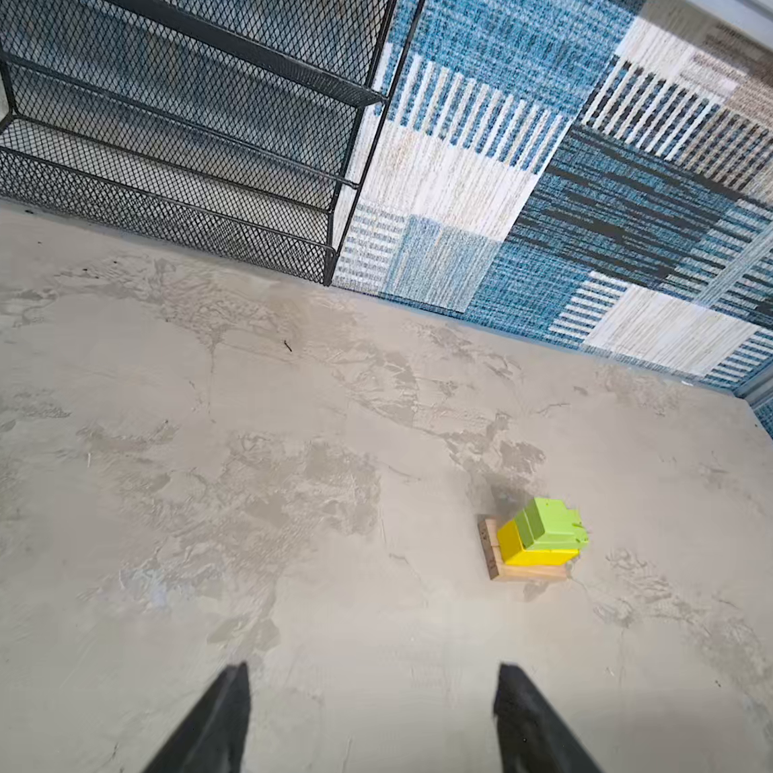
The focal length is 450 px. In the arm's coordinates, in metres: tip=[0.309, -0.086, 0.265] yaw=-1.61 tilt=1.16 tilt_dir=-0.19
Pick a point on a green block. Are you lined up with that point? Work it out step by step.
Green block: pixel (549, 525)
Where the gripper would land if lowered straight down: (238, 736)
Offset right in the picture ≈ 0.218 m
Offset up in the picture ≈ 0.128 m
Picture right, in the arm's axes = (cos(yaw), sin(yaw)) = (cos(-1.61), sin(-1.61)) = (-0.039, -0.999)
Picture up, in the arm's axes = (-sin(yaw), cos(yaw)) = (0.999, -0.039)
Move = offset right × picture right + offset up × picture up = 0.218 × (-0.039, -0.999) + 0.128 × (0.999, -0.039) = (0.119, -0.223) m
Target = tip + move = (0.309, -0.086) + (0.119, -0.223) = (0.428, -0.309) m
Distance to move = √(0.119² + (-0.223)²) = 0.253 m
Lined up (within 0.02 m)? 0.253 ≥ 0.02, so no
